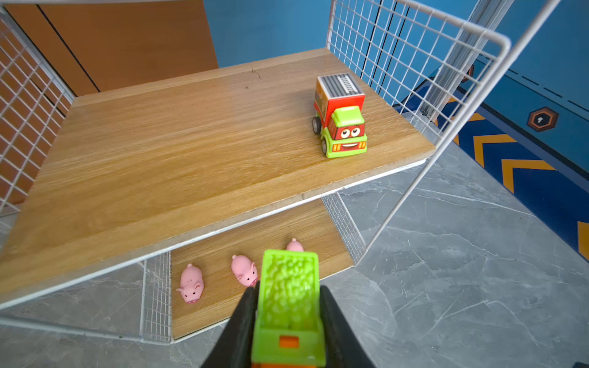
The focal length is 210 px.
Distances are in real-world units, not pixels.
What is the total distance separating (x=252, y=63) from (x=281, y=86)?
0.061 metres

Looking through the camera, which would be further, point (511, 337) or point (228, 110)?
point (511, 337)

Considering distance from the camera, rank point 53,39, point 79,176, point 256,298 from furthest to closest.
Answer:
point 53,39
point 79,176
point 256,298

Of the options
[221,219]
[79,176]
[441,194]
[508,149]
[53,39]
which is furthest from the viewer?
[508,149]

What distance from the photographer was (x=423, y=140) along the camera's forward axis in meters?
0.164

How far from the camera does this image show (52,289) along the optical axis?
116mm

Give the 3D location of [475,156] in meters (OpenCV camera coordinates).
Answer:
(0.509, -0.061, 0.558)

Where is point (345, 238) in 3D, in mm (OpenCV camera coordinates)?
(109, 102, 386)

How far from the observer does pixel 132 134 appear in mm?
179

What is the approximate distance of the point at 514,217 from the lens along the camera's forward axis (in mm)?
412

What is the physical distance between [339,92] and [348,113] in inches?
0.59

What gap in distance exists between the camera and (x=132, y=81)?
1.174 ft

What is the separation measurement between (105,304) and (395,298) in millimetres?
459

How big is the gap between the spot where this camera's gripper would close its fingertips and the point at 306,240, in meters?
0.282

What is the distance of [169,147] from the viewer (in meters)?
0.167

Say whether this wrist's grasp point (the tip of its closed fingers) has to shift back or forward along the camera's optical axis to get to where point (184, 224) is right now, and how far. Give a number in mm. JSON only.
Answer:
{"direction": "forward", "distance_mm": 32}

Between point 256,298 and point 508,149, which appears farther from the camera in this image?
point 508,149

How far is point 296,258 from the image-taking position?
0.092 meters

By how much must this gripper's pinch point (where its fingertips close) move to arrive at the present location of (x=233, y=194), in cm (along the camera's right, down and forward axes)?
(-3.5, -4.2, 4.4)

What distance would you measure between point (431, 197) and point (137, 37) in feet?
1.974

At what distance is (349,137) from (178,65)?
0.360 meters

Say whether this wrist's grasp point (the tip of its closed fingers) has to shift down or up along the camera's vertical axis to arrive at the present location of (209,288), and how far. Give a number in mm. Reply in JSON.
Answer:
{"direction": "down", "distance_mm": 108}

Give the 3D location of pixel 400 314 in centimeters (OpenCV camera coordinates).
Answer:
(17.5, 19.3, 31.7)

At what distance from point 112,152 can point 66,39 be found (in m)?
0.275

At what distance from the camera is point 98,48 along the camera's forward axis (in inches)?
12.31

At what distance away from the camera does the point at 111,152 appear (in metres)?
0.166

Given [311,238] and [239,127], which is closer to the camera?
[239,127]
